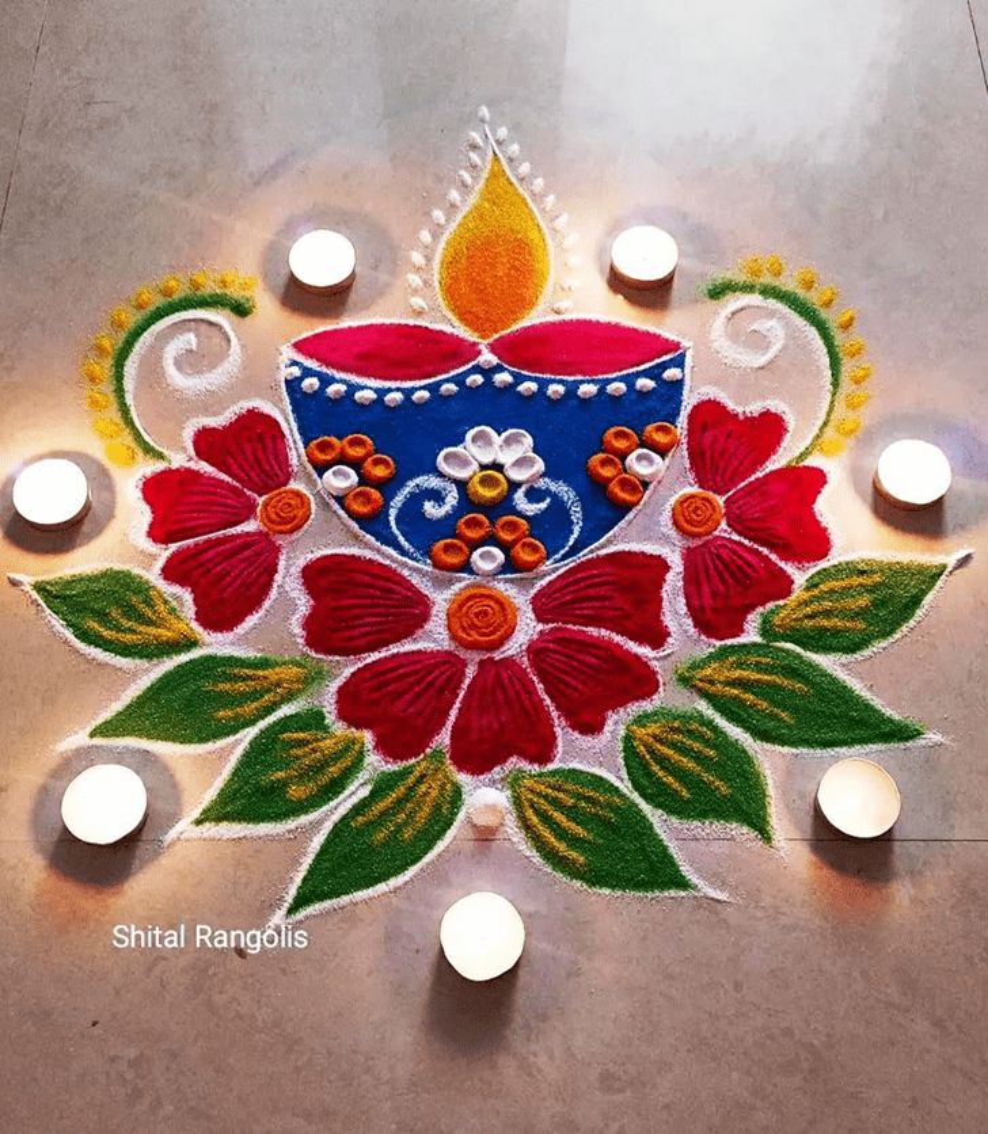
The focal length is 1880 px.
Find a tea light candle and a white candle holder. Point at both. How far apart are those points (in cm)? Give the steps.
Tea light candle: at (105, 803), depth ≈ 81.0 cm
White candle holder: at (482, 936), depth ≈ 78.4 cm
Offset in the image plane ≈ 17.0 cm
Depth offset = 81.0 - 78.4 = 2.6 cm
Straight-line distance = √(offset in the image plane² + depth offset²) = √(17.0² + 2.6²) = 17.2 cm
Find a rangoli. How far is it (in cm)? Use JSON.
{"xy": [490, 566], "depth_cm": 86.0}
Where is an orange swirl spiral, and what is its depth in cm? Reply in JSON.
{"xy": [481, 617], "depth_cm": 84.9}
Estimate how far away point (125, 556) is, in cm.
87.1
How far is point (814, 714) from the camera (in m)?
0.831
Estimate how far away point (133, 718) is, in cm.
83.5
